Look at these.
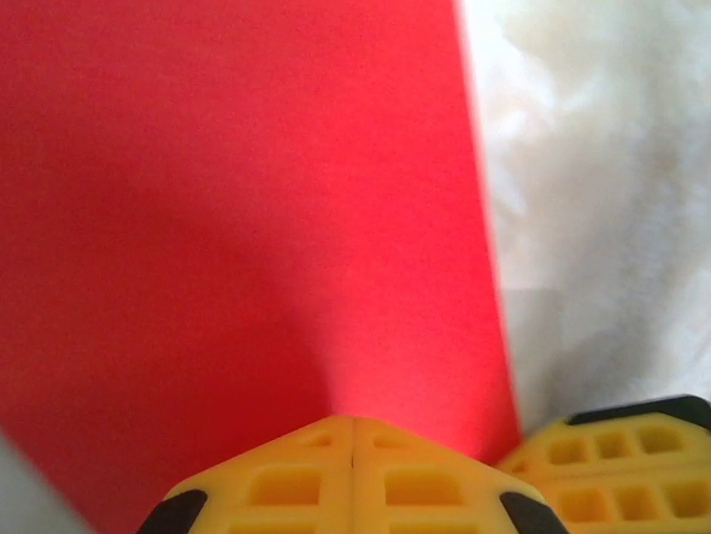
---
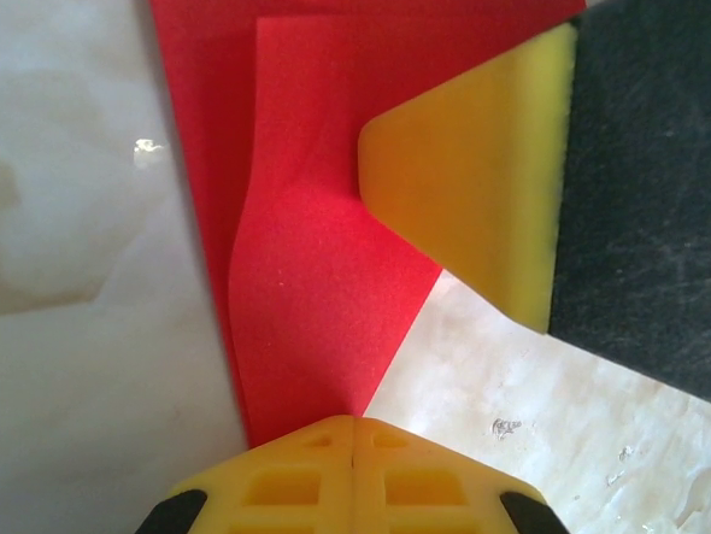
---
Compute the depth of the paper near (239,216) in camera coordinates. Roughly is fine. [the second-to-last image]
Roughly 75 mm from the viewpoint.
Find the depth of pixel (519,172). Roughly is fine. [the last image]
51 mm, roughly.
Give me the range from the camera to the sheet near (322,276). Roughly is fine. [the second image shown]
84 mm, roughly.
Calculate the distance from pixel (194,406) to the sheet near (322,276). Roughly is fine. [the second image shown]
roughly 30 mm
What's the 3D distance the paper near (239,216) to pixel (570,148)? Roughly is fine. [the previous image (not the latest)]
That's roughly 96 mm.
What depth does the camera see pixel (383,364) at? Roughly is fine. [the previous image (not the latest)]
Somewhere near 101 mm.
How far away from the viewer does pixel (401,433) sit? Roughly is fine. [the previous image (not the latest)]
82 mm from the camera.
